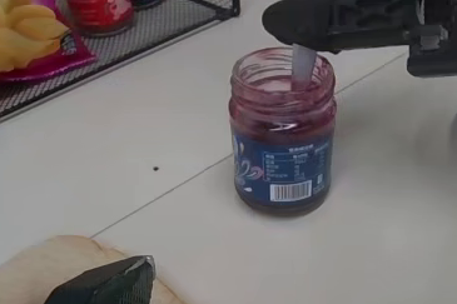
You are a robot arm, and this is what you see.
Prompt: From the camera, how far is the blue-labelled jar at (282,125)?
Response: Close to 24.6 cm.

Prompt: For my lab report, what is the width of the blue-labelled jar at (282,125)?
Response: 5.3 cm

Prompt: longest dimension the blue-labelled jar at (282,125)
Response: Looks like 9.0 cm.

